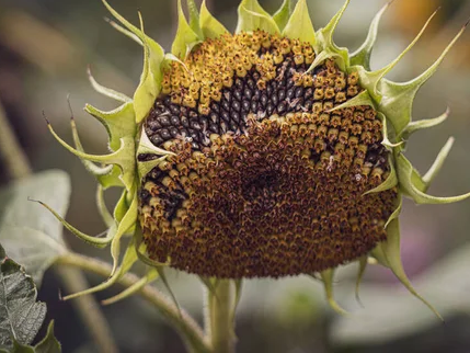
<question>What does the flower disc near (262, 162) measure across? Round it.</question>
<answer>The flower disc near (262, 162): about 11 cm.</answer>
<question>What's the camera's distance to the pointed green bract near (148, 65)? Round it.</question>
<answer>About 46 cm.</answer>
<question>How far is the flower disc near (262, 162) from where the picture was taken? Round it.</question>
<answer>Around 46 cm.</answer>
